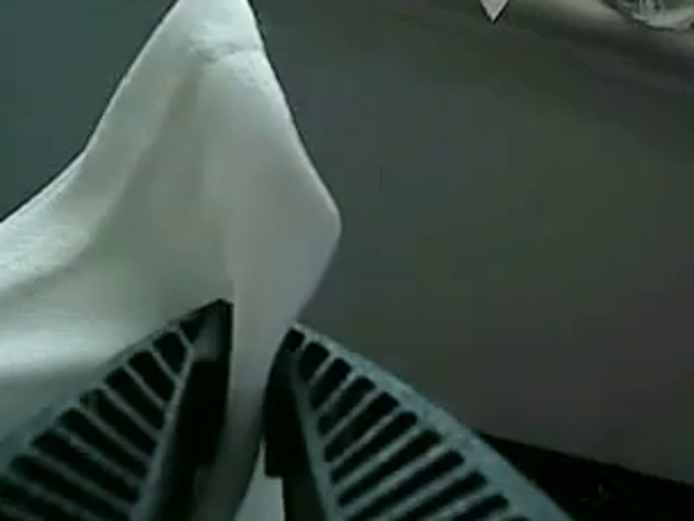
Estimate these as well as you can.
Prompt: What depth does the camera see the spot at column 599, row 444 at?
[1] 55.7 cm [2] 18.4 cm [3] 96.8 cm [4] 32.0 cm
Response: 1

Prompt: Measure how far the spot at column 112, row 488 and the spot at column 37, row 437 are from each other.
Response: 1.0 cm

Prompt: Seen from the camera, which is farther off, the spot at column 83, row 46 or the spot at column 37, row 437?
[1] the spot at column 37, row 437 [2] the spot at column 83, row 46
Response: 2

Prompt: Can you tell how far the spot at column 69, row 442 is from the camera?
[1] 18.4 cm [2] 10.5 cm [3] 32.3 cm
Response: 2

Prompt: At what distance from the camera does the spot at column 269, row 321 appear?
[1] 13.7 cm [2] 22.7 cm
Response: 1

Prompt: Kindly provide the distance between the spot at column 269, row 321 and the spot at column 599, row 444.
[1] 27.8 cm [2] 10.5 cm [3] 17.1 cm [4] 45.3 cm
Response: 4

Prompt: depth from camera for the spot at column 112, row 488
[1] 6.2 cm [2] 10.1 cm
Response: 2

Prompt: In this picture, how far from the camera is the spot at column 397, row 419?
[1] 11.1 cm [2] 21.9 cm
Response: 1

